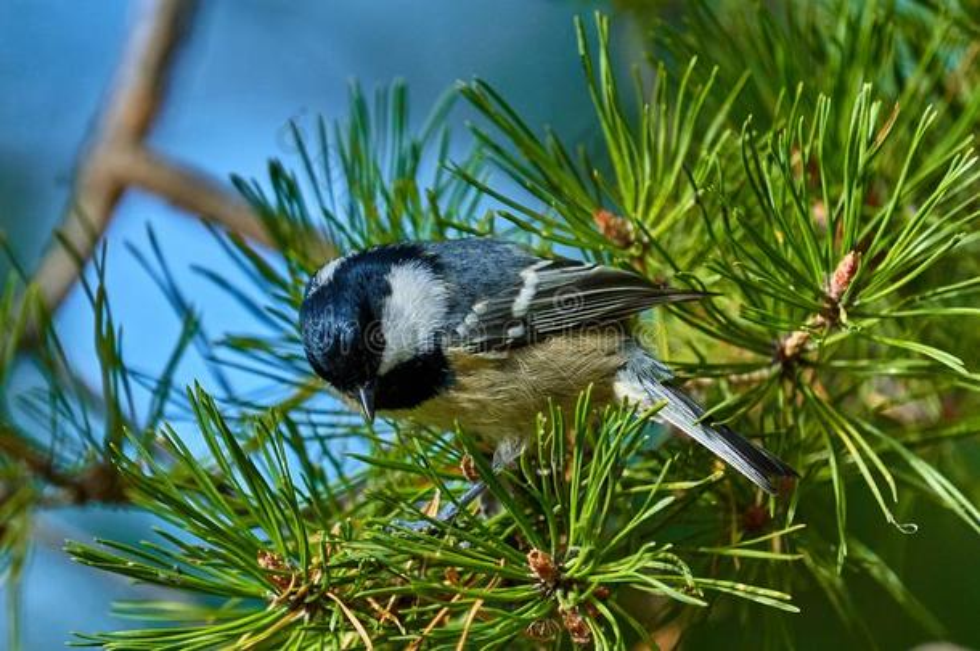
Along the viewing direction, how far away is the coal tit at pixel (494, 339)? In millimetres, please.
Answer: 361
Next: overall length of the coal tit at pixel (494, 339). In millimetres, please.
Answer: 102
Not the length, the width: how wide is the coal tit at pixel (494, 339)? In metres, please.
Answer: 0.038
